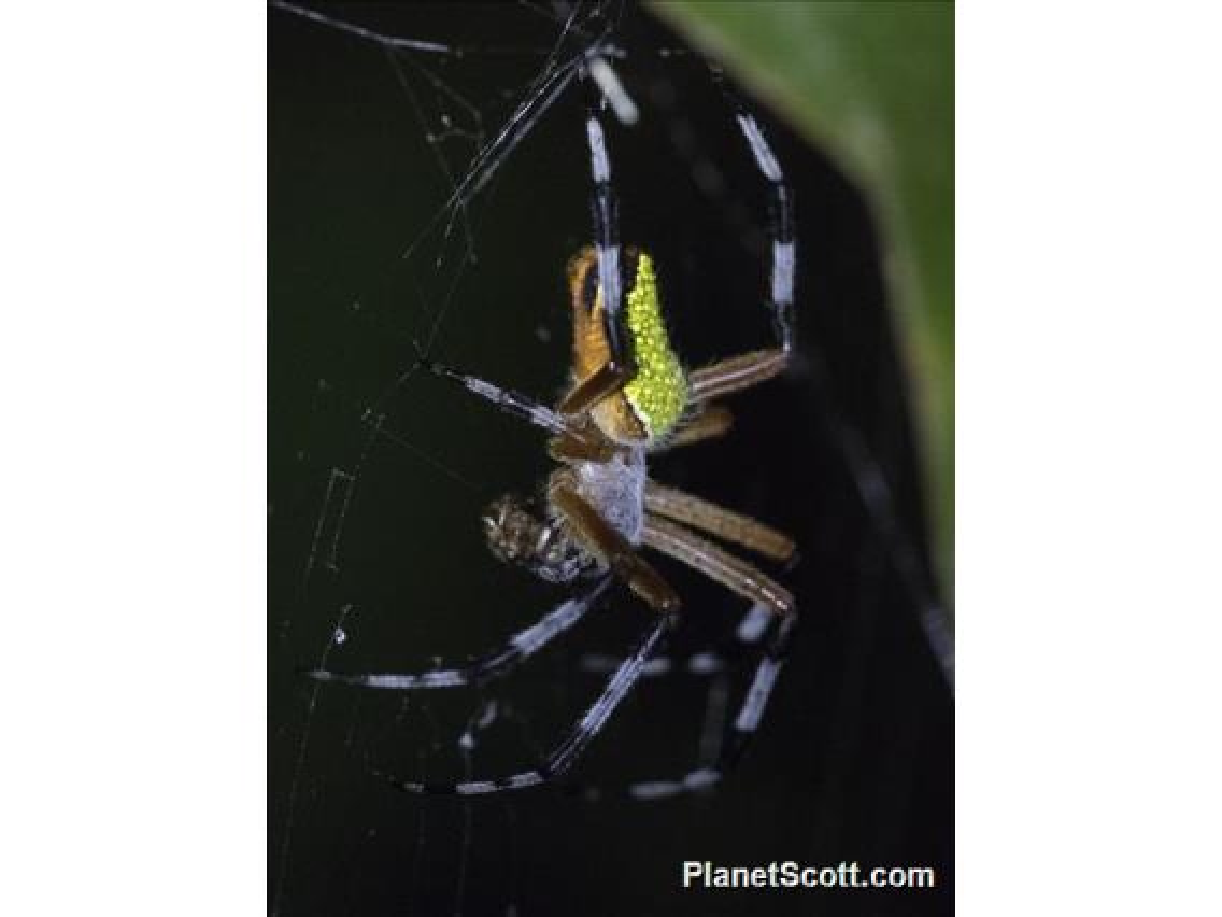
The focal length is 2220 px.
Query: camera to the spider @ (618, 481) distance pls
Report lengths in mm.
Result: 134 mm.
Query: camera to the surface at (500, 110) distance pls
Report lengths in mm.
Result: 131 mm.
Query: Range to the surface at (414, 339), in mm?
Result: 128 mm.
